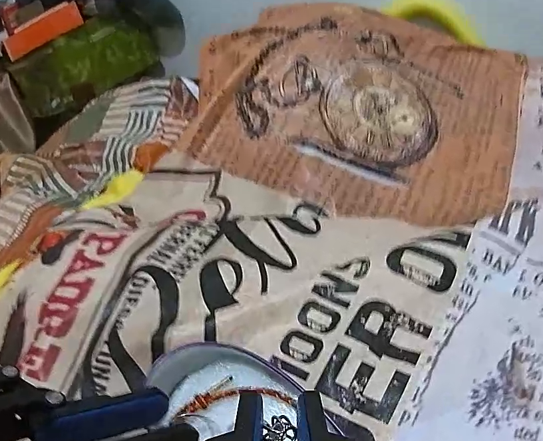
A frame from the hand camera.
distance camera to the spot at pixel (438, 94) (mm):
446
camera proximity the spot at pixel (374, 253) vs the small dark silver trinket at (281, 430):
small dark silver trinket at (281, 430)
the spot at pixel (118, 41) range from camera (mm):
1378
